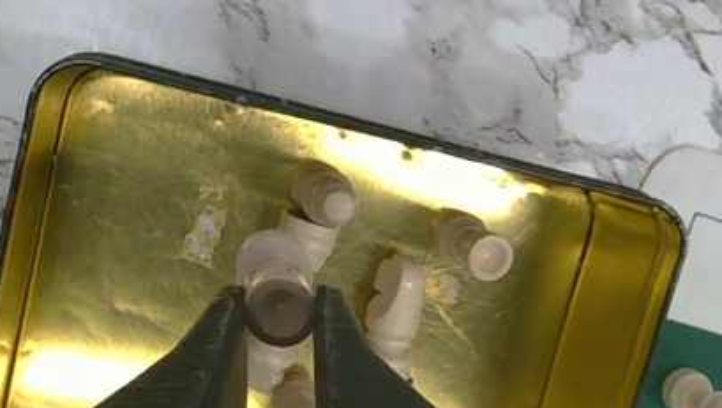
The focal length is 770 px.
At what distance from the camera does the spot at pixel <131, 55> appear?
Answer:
22.4 cm
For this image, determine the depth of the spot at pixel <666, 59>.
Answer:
25.7 cm
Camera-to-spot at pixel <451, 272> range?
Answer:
24.8 cm
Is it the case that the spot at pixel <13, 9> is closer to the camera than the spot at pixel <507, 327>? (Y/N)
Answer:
Y
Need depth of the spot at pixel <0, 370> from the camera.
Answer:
21.7 cm
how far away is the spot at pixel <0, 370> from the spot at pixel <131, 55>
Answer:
10.0 cm
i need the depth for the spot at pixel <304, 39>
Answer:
23.3 cm
